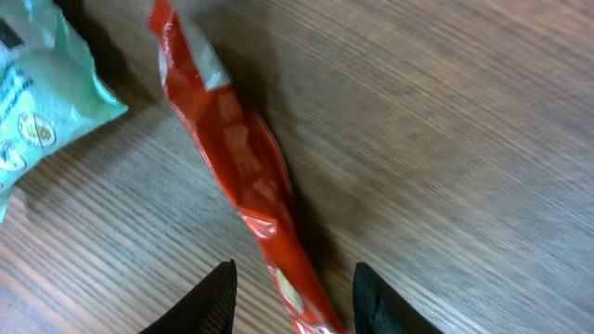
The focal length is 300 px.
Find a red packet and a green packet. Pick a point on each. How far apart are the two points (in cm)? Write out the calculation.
Red packet: at (232, 137), depth ≈ 9.3 cm
Green packet: at (58, 102), depth ≈ 9.7 cm
Difference across the image ≈ 5.9 cm
Depth difference = 9.7 - 9.3 = 0.4 cm
Total distance = √(difference across the image² + depth difference²) = √(5.9² + 0.4²) = 5.9 cm
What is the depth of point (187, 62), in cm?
8.6
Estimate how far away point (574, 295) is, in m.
0.091
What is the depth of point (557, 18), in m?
0.074
